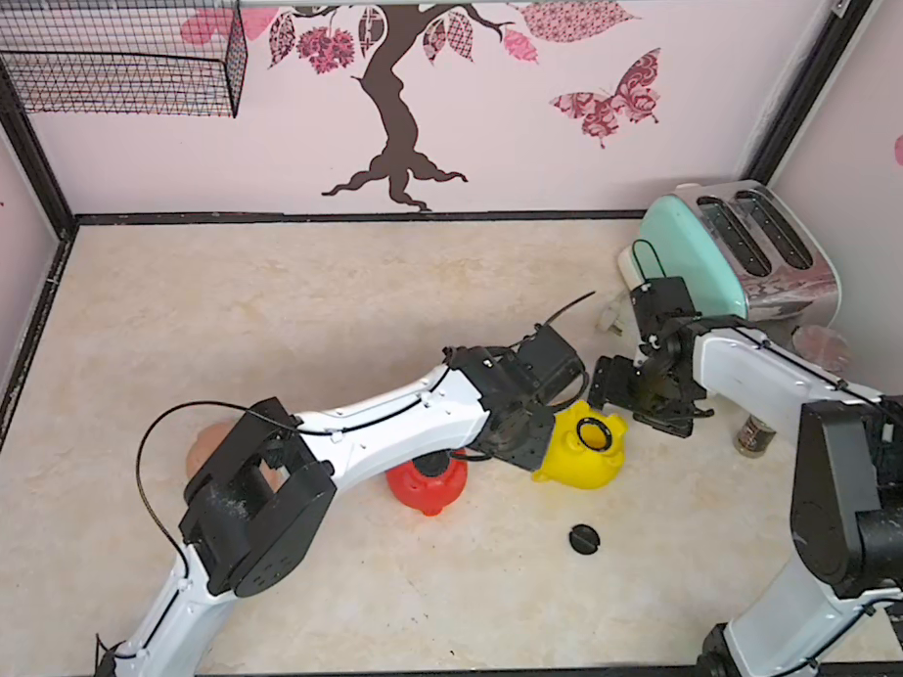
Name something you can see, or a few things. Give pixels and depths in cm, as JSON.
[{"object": "black wire basket", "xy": [21, 40], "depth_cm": 96.7}]
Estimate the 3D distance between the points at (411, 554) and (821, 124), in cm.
88.7
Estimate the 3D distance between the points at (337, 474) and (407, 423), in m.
0.082
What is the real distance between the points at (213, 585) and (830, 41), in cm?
105.7
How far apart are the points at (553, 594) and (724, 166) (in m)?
0.796
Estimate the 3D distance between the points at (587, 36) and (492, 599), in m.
0.784
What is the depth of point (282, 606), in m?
0.831
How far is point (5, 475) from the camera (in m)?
0.934
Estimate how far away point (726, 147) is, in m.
1.216
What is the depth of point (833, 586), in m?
0.494
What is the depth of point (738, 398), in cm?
63.6
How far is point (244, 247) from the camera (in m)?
1.212
